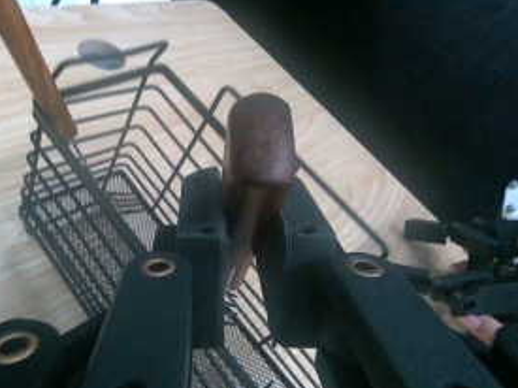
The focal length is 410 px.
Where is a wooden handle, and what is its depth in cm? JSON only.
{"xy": [259, 166], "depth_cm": 7.7}
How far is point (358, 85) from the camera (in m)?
1.321
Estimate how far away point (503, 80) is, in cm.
103.5
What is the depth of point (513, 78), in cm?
102.1
